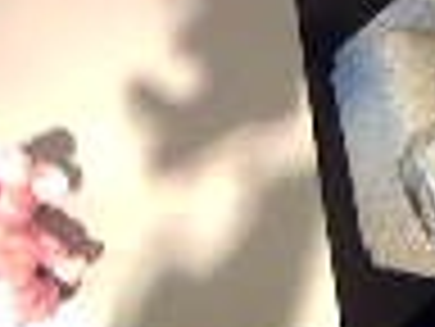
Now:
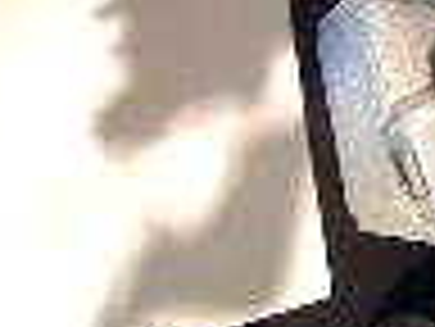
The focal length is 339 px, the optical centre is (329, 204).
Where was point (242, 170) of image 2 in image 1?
[252, 208]
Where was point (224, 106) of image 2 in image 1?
[234, 147]
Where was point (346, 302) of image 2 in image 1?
out of view
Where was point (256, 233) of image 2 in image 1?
[264, 275]
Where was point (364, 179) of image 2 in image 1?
[379, 215]
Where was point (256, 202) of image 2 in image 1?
[265, 243]
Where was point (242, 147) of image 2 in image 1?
[252, 186]
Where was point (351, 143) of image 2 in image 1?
[365, 178]
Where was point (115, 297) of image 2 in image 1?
out of view
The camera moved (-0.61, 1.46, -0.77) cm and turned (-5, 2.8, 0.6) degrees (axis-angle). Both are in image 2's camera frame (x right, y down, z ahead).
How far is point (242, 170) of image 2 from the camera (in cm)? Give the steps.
Same point in image 1: (252, 208)
Lens distortion: small
With the camera's turn undone = (252, 208) rotated by (5, -2.8, -0.6) degrees = (234, 179)
Disparity in y = 179 − 170 = 9 px, too small to triangulate
Depth by eye ≈ 38.7 cm
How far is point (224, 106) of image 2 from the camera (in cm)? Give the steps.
Same point in image 1: (234, 147)
Lens distortion: too large to triangulate
Depth by eye ≈ 37.4 cm
